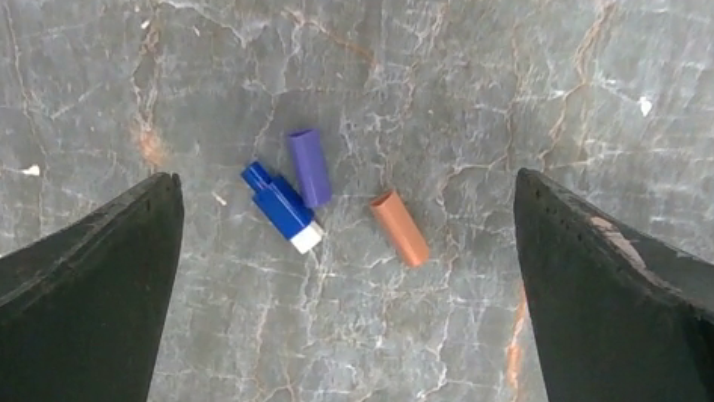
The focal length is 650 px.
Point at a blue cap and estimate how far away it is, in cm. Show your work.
Location: (302, 141)
Edges: (301, 130), (320, 205)
Span in pixels = sqrt((320 - 301)^2 + (205 - 130)^2) = 77 px
Physical span: about 3.1 cm
Depth = focal length * physical span / span in pixels = 650 * 3.1 / 77 = 26.2 cm
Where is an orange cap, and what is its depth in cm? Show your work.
Location: (385, 206)
Edges: (380, 195), (422, 262)
Span in pixels = sqrt((422 - 380)^2 + (262 - 195)^2) = 79 px
Physical span: about 3.2 cm
Depth = focal length * physical span / span in pixels = 650 * 3.2 / 79 = 26.3 cm
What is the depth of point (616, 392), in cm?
9.1
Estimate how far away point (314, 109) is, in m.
0.264
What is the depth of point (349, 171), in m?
0.268
